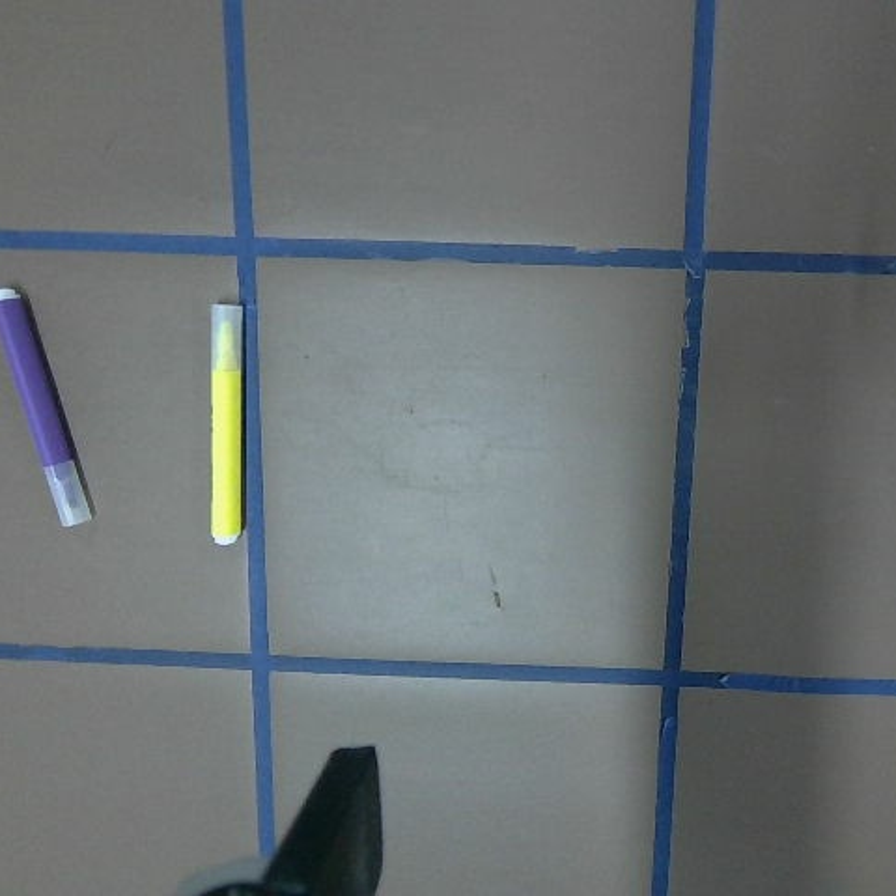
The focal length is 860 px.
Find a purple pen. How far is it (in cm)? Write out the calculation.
Location: (40, 406)
Endpoints: (4, 288), (78, 523)
Size in pixels = sqrt((78 - 4)^2 + (523 - 288)^2) = 246 px
Actual size ≈ 13.4 cm
Distance = focal length * actual size / size in pixels = 860 * 13.4 / 246 = 46.8 cm
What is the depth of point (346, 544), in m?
0.49
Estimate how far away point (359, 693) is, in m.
0.51
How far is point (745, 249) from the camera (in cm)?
45.7
